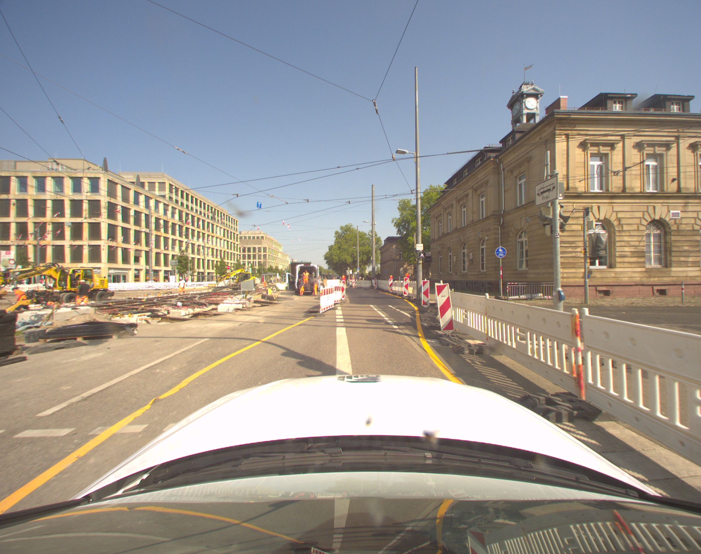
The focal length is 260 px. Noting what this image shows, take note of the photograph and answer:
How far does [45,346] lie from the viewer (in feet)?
18.0

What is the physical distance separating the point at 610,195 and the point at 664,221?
3.77 m

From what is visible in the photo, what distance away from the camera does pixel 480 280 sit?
21297mm

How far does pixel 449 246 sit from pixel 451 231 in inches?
74.0

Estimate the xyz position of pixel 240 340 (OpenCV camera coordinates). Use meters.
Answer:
(-2.74, 1.52, 6.24)

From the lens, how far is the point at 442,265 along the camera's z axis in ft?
99.6

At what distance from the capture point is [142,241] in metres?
52.0

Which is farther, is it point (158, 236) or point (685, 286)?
point (158, 236)

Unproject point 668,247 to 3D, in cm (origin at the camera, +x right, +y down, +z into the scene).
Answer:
(1821, -162, 1524)

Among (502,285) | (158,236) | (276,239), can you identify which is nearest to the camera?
(502,285)

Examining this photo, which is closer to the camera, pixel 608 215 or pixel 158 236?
pixel 608 215

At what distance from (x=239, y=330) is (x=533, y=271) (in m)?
17.4

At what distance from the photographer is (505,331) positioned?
4.38 metres

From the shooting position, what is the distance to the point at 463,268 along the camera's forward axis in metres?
26.2

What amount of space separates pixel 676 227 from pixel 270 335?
74.8 ft

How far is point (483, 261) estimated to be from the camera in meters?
22.3

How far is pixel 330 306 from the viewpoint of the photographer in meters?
11.6

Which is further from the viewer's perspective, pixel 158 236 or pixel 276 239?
pixel 158 236

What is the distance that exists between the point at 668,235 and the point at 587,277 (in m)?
7.80

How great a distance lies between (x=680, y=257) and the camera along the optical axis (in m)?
15.2

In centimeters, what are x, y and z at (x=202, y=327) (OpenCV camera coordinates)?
(-452, 153, 776)

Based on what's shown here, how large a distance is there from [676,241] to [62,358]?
2647cm

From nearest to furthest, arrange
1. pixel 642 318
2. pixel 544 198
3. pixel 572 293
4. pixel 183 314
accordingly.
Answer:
pixel 544 198, pixel 642 318, pixel 183 314, pixel 572 293
